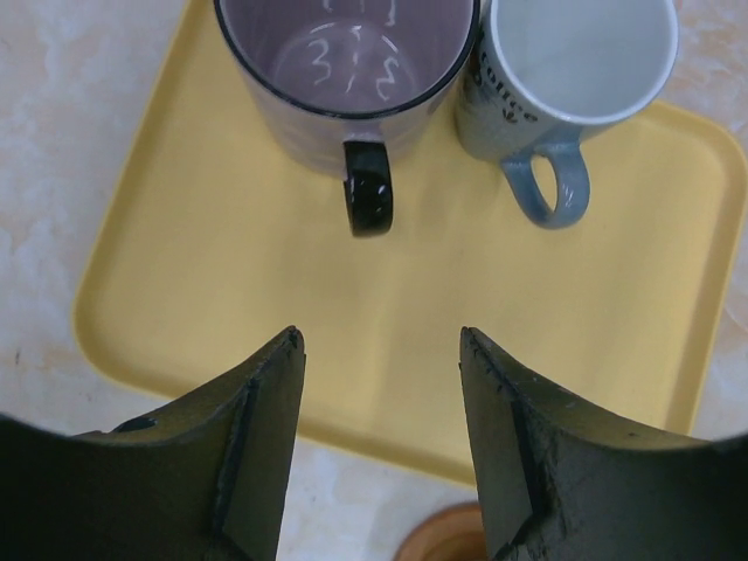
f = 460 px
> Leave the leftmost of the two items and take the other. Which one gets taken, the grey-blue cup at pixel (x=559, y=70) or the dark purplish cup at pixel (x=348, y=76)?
the grey-blue cup
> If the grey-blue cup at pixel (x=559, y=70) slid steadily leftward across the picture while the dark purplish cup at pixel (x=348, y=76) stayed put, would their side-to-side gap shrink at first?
yes
